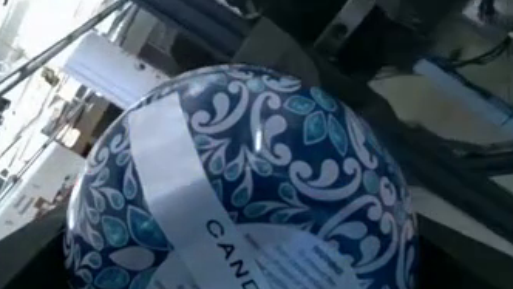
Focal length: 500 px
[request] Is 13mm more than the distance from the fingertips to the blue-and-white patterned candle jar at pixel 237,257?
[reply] nope
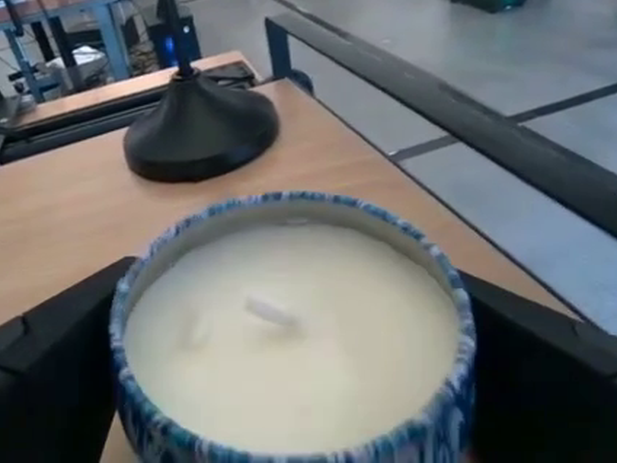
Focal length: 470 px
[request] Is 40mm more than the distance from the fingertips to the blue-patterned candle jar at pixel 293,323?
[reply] yep
